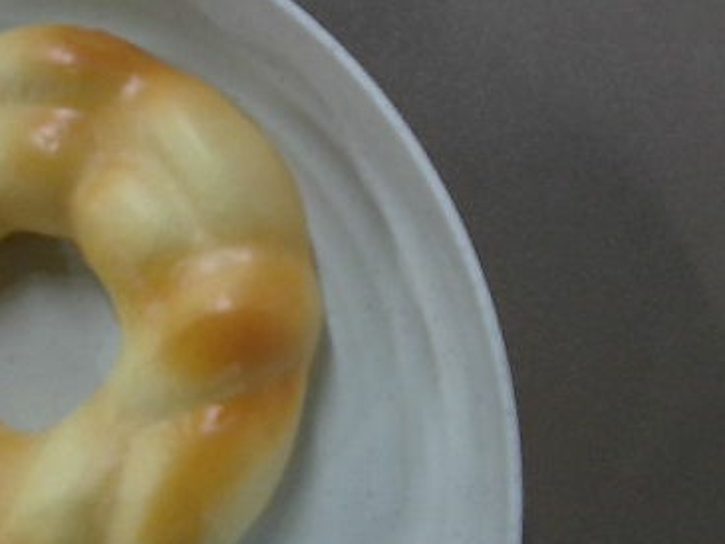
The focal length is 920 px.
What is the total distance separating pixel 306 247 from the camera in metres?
0.160

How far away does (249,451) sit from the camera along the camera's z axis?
0.151 meters

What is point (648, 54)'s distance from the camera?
16.6cm

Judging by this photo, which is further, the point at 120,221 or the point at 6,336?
the point at 6,336

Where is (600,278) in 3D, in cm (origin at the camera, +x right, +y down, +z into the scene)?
(4.2, 0.1, 16.7)

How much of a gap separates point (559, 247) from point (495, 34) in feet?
0.134

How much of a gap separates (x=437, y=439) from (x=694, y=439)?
45mm

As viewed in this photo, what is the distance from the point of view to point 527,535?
169 millimetres

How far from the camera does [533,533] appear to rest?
16.9 cm

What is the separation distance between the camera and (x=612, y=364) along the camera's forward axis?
16.7cm

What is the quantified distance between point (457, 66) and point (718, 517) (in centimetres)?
9.1

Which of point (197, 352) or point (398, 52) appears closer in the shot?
point (197, 352)

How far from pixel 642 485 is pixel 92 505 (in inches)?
3.70

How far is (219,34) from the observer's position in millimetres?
160

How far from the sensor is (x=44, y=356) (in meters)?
0.175

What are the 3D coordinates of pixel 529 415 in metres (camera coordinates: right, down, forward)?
(0.030, 0.026, 0.169)

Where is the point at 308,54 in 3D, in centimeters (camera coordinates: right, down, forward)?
(-0.9, -3.7, 15.3)

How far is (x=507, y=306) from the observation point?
16.9 centimetres

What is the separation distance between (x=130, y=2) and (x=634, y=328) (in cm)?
10.8
